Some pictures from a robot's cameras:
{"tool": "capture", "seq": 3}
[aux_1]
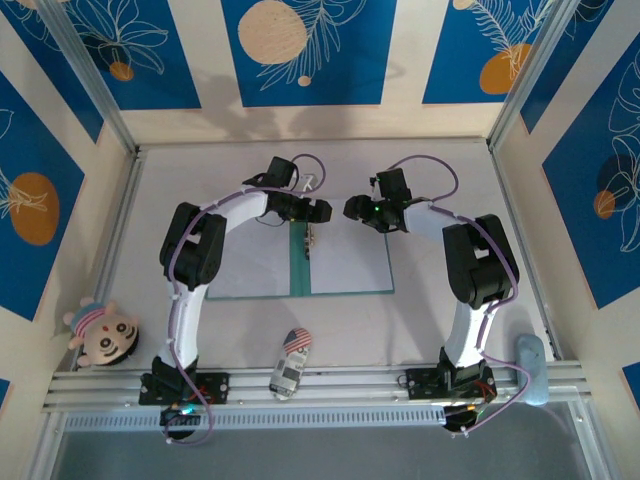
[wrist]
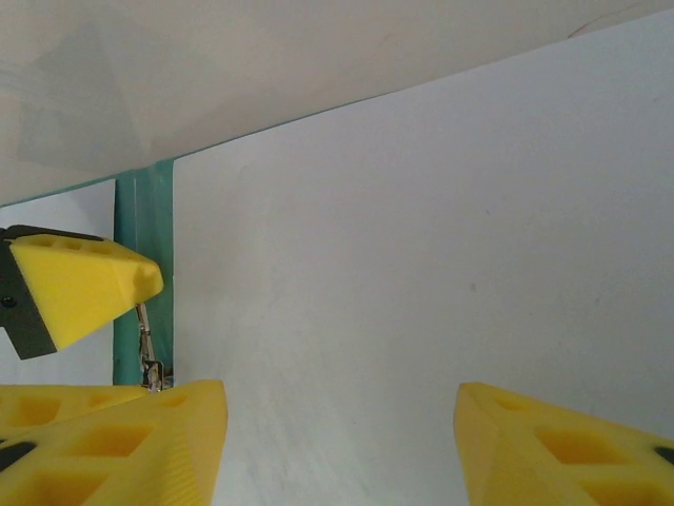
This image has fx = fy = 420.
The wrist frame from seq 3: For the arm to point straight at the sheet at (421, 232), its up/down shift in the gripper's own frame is 2 centimetres up.
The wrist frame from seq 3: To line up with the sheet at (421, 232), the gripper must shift right.
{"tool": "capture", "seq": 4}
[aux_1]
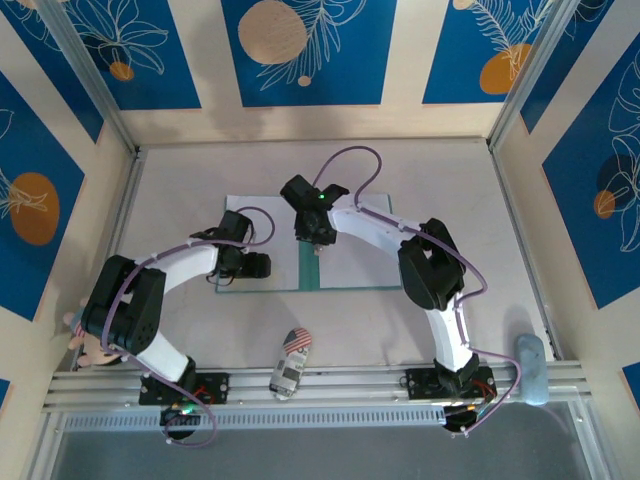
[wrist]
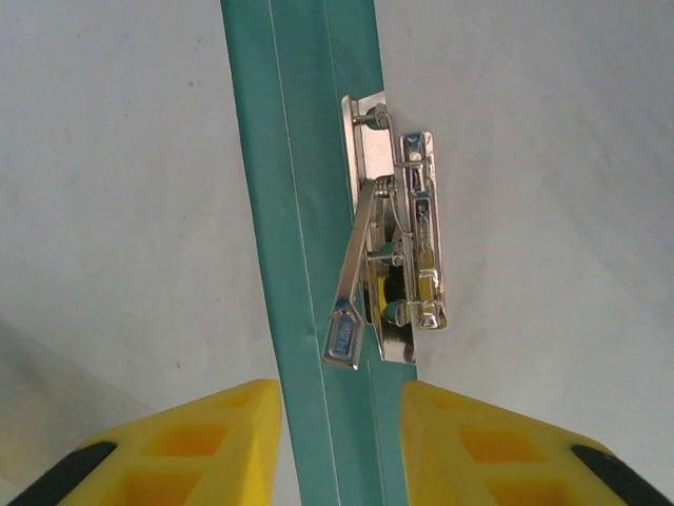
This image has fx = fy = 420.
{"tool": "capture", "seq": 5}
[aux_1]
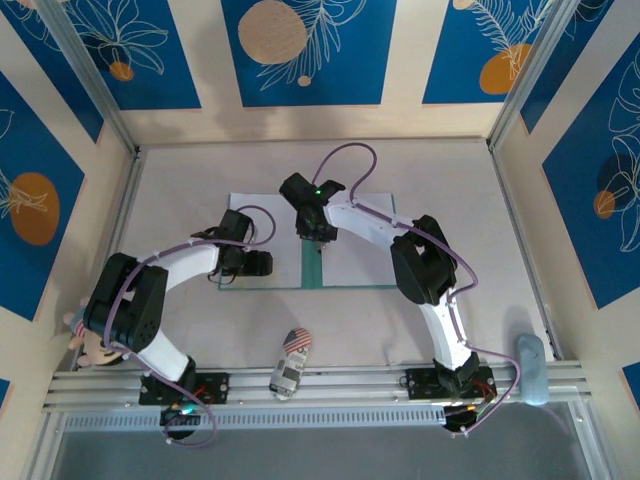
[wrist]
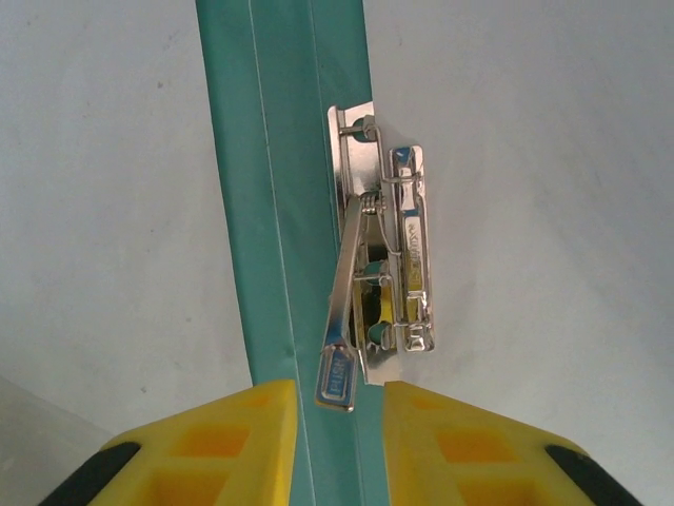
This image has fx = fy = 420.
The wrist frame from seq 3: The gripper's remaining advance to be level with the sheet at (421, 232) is 5 centimetres.
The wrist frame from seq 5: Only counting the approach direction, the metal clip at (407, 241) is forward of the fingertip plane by 5 centimetres.
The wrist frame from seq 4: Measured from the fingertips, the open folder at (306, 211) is 8 centimetres away.
